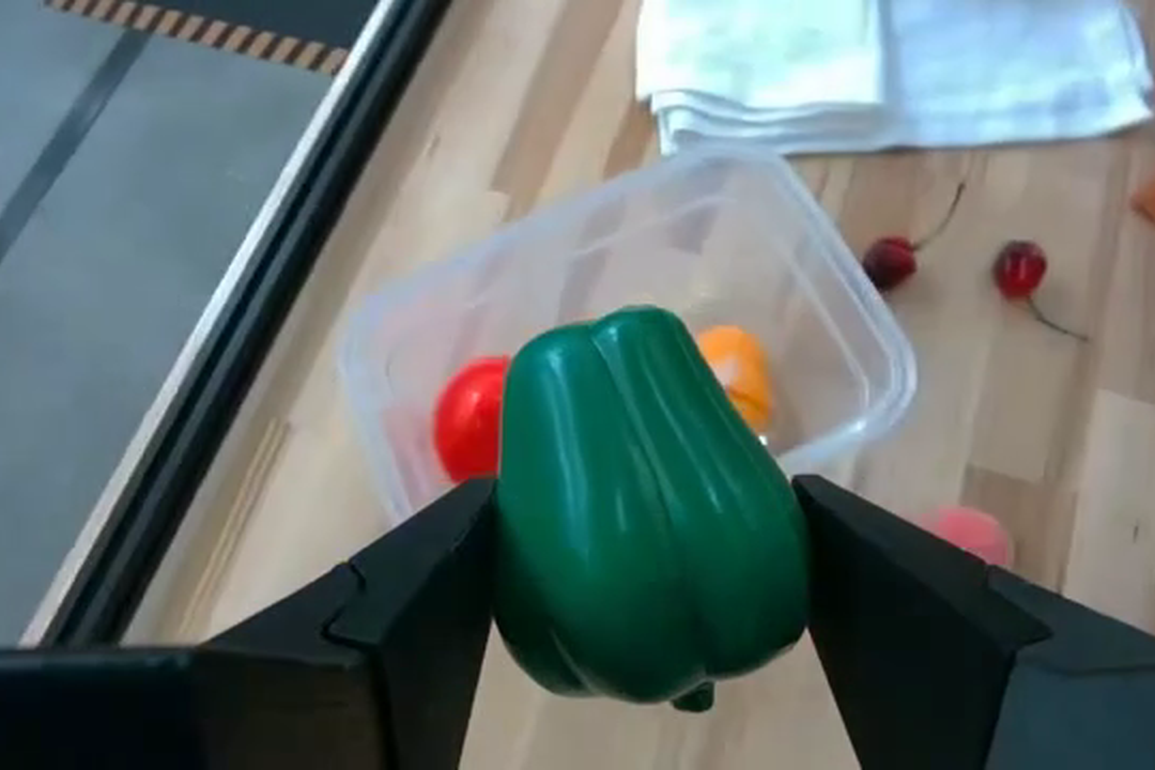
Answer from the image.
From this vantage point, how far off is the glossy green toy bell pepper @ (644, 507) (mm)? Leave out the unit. 86
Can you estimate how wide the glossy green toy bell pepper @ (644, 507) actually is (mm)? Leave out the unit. 41
